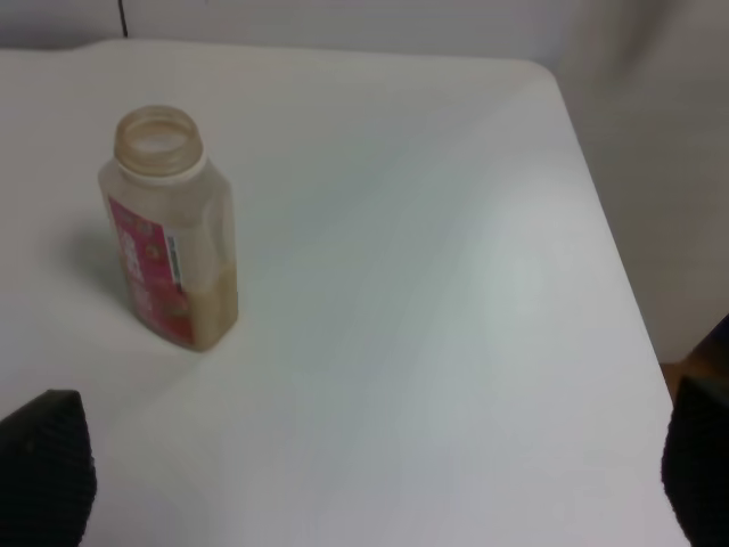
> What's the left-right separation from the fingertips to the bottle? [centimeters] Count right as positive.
-8.9
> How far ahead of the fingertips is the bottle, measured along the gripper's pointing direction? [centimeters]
21.7
